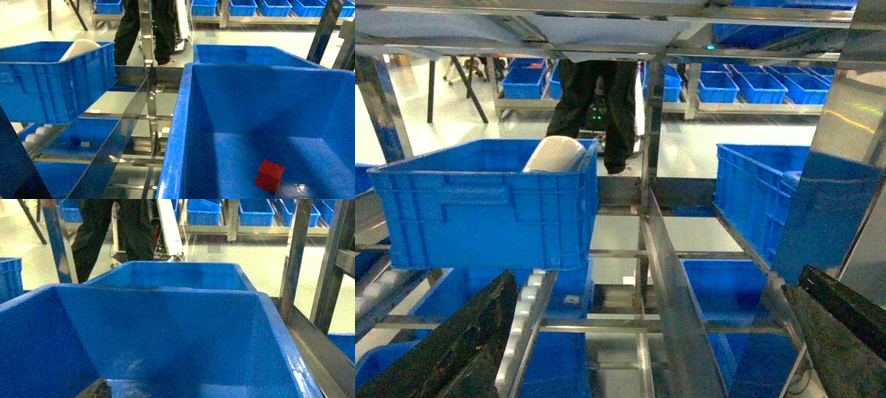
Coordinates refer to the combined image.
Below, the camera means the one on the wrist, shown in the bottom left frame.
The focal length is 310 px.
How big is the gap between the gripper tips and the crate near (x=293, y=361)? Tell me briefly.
18.3 centimeters from the fingertips.
